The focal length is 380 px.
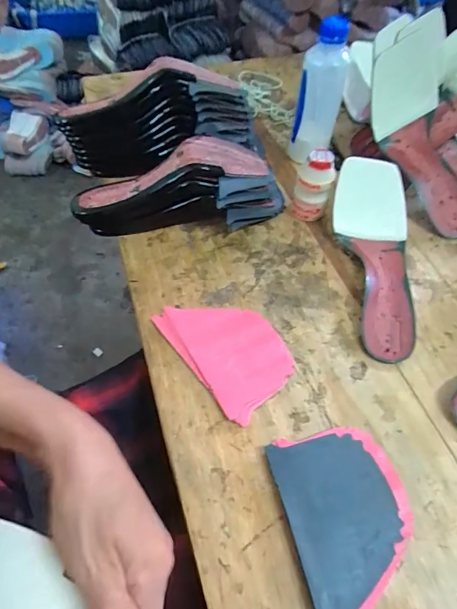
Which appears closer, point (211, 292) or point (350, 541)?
point (350, 541)

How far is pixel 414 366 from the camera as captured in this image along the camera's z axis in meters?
0.391

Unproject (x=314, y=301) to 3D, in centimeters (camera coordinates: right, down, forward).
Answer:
(9.7, -0.3, 43.6)

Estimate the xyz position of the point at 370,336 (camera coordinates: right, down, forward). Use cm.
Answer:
(15.1, 3.4, 40.7)

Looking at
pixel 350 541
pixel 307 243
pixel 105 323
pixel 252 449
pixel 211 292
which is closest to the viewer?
pixel 350 541

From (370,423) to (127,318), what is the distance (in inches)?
36.56

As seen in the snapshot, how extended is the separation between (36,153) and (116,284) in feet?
2.089

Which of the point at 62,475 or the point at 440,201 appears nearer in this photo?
the point at 62,475

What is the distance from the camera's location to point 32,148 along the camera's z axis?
1418mm

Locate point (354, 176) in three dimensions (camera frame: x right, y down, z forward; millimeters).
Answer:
(154, -157, 470)

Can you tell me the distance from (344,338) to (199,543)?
23.7 centimetres

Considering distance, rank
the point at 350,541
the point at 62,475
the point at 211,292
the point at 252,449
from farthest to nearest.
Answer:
the point at 211,292
the point at 252,449
the point at 350,541
the point at 62,475

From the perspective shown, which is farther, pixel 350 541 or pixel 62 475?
pixel 350 541

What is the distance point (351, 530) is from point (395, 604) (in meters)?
0.056

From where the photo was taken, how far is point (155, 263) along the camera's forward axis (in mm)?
451

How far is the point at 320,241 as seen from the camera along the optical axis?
49.1 cm

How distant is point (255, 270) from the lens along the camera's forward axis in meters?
0.456

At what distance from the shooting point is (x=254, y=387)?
1.190ft

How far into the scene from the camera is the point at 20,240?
135.3 centimetres

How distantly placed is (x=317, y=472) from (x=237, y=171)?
333 mm

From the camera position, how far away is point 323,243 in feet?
1.610

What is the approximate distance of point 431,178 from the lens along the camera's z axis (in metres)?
0.504

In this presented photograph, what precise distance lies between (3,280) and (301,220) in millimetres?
1105
